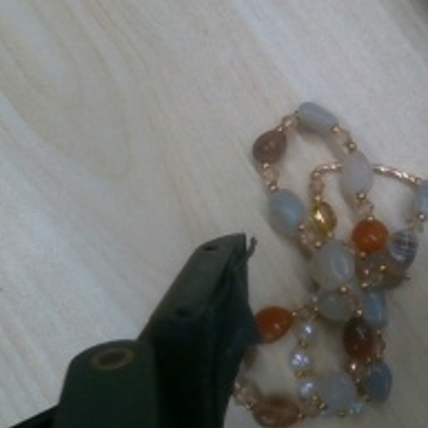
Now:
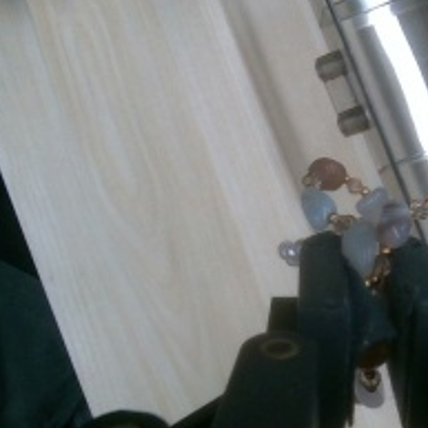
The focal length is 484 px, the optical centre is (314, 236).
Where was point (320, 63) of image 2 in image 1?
out of view
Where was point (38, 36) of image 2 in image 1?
out of view
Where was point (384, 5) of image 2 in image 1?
out of view
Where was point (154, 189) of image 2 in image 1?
[110, 74]
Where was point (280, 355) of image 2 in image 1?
on the gripper
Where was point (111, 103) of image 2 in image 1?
out of view
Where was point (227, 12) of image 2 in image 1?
out of view
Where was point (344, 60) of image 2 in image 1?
out of view
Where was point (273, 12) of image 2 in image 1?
out of view
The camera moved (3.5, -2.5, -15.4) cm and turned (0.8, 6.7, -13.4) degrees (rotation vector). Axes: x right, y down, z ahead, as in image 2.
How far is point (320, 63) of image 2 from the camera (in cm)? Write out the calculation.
Same point in image 1: out of view, so can't triangulate
Depth by eye: about 20.1 cm
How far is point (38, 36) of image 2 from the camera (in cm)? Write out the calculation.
Same point in image 1: out of view, so can't triangulate
Depth by eye: about 26.7 cm
